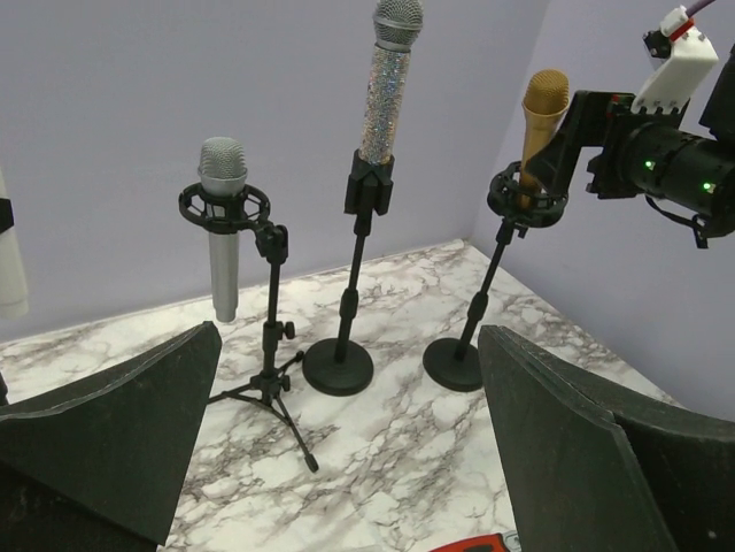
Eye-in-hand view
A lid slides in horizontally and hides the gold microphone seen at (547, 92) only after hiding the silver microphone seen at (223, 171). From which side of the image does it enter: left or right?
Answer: left
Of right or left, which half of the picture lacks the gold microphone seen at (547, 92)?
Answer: left
